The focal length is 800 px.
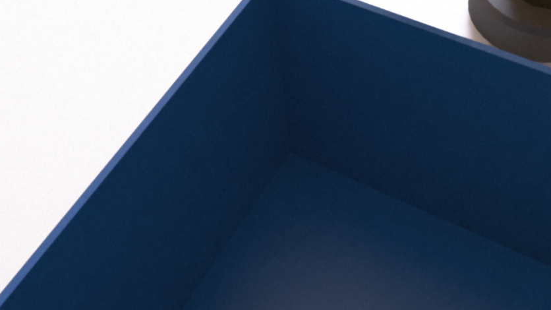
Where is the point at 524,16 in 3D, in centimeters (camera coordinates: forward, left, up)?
(57.9, -18.2, 10.1)

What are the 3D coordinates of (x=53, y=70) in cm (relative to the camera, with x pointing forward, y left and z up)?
(63.2, 17.6, 6.7)

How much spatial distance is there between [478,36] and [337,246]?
21.5 centimetres

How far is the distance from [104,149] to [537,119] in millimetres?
315

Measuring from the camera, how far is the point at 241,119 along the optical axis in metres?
0.469

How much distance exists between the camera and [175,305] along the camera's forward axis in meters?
0.492

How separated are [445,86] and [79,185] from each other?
27.7cm

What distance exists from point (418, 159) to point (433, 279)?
78mm

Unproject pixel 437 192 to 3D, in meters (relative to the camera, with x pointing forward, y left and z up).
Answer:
(0.504, -0.103, -0.024)

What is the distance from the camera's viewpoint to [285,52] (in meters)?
0.476

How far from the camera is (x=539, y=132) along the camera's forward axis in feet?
1.347

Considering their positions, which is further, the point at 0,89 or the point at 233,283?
the point at 0,89

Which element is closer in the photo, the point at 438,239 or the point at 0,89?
the point at 438,239

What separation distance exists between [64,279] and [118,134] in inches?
9.36

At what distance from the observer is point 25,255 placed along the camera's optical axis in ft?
1.765

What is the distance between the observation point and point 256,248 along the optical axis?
0.524 metres

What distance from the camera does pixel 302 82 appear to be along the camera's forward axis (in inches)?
19.30

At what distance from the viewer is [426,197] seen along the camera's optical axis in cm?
51.6

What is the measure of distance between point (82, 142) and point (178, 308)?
16.2 centimetres

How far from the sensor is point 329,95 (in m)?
0.487
